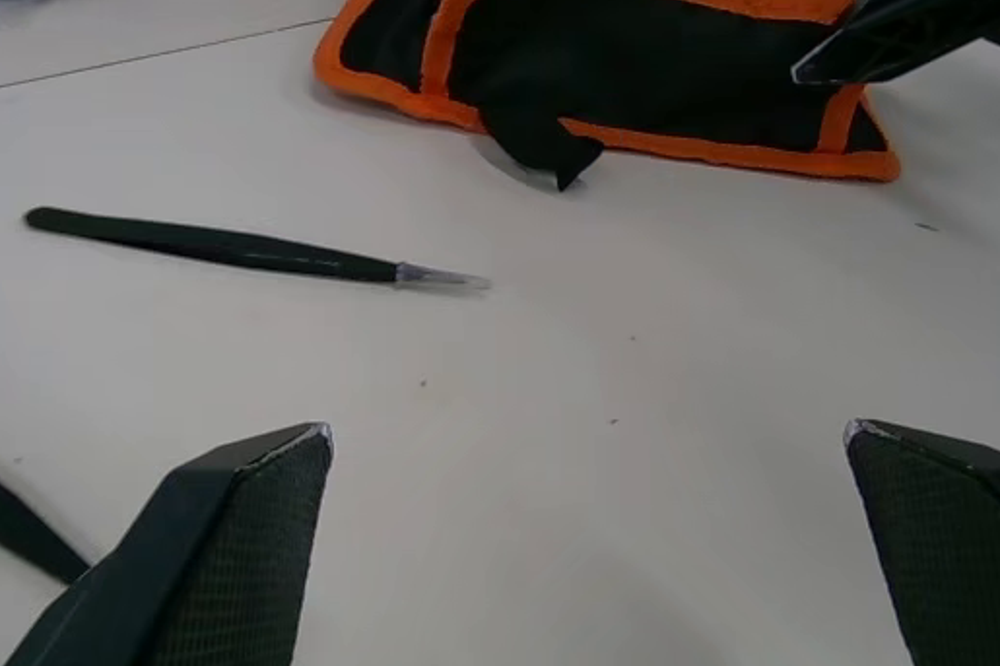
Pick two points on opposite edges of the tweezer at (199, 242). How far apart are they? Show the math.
True size ≈ 12.6 cm
Opposite edges: (26, 213), (478, 289)
Size in the image = sqrt((478 - 26)^2 + (289 - 213)^2) = 458 px
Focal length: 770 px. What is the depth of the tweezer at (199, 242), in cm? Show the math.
Distance = focal length * true size / size in the image = 770 * 12.6 / 458 = 21.2 cm
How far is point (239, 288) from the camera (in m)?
0.198
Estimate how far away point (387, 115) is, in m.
0.268
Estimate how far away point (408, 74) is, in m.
0.273
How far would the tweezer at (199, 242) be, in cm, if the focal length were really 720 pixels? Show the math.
Distance = focal length * true size / size in the image = 720 * 12.6 / 458 = 19.8 cm
